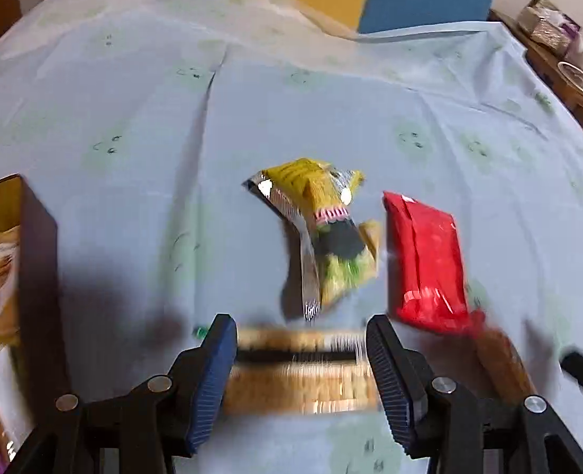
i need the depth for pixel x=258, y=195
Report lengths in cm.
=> 23.2 cm
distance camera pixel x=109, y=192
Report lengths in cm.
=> 21.4 cm
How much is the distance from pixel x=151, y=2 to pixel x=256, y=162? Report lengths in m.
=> 0.449 m
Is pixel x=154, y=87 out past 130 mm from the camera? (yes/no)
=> Yes
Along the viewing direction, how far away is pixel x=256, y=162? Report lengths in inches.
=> 9.7 in
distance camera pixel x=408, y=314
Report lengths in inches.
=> 7.7 in
